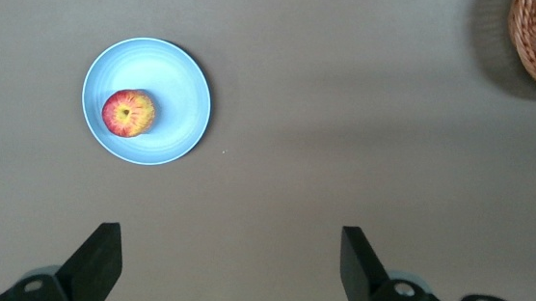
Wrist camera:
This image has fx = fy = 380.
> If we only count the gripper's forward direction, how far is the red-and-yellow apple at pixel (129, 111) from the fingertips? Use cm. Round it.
Around 38 centimeters
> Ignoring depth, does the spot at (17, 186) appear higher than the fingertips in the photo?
Yes
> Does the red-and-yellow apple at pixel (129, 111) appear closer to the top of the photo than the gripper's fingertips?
Yes
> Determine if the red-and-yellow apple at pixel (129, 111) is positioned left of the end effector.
Yes
